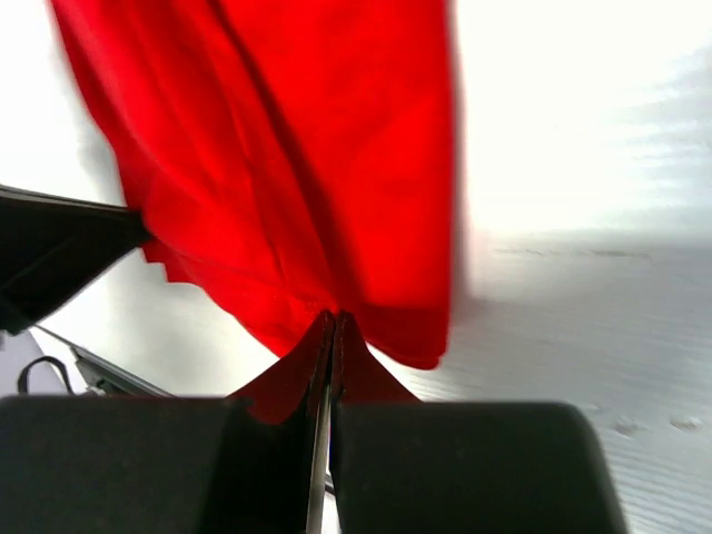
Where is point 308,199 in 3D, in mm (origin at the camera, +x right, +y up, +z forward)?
(-17, 27, 156)

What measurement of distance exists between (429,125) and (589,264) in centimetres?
5.5

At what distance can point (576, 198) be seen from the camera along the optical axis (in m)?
0.105

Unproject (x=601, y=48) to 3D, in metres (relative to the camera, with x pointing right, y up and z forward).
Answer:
(0.050, 0.046, 0.088)

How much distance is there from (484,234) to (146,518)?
112 mm

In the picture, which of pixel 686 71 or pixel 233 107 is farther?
pixel 233 107

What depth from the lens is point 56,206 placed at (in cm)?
21.1

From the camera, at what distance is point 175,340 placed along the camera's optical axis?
0.318 m

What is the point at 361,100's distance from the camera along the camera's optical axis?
4.96 inches

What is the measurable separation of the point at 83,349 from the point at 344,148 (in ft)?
1.712

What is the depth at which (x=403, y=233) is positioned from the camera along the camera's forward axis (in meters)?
0.138

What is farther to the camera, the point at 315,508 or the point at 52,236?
the point at 52,236

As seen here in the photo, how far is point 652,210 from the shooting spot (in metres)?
0.096

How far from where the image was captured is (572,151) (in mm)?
100

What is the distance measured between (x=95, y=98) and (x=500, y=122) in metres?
0.200

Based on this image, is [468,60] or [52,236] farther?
[52,236]

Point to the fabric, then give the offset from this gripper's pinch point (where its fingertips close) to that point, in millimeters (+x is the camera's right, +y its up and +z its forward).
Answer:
(300, 145), offset (-12, 60, -2)

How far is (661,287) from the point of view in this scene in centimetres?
10.2
